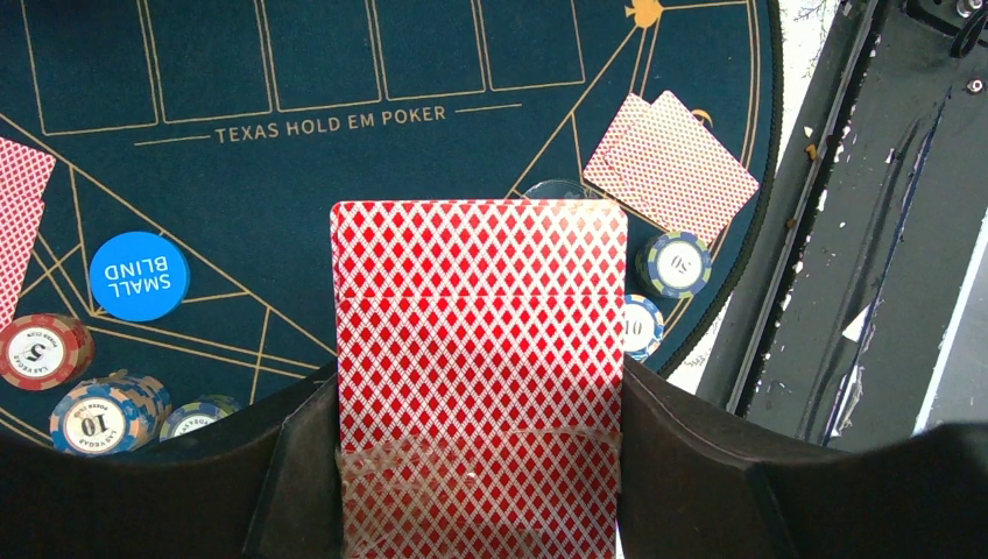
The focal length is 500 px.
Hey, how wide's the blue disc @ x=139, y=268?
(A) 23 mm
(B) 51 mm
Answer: (B)
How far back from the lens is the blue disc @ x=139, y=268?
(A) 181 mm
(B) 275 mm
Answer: (B)
